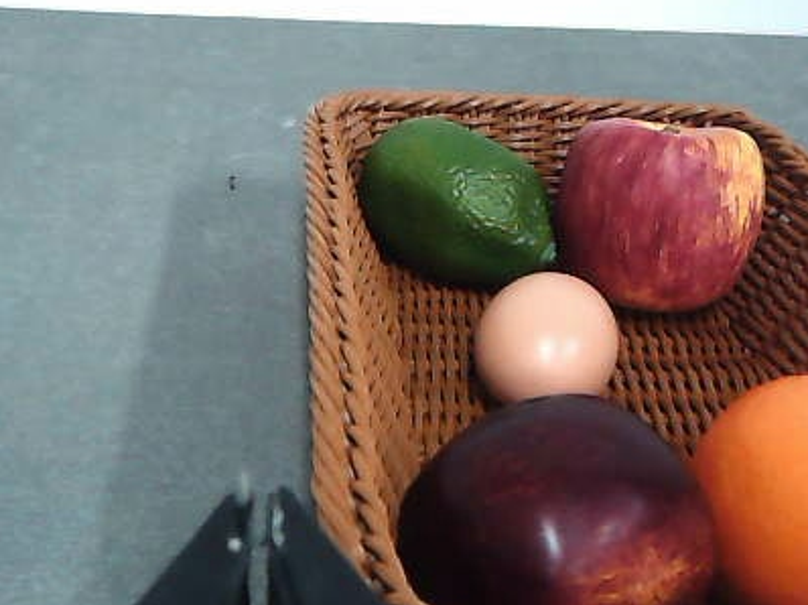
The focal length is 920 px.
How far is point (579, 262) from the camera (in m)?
0.346
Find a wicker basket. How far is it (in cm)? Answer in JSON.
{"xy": [348, 421], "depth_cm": 22.1}
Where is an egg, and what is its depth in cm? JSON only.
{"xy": [547, 335], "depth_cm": 28.3}
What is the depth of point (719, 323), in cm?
35.3
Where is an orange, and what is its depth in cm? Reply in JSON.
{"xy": [804, 510], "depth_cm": 20.4}
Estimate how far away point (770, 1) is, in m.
0.695
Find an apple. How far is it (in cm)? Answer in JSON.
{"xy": [660, 214], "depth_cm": 31.9}
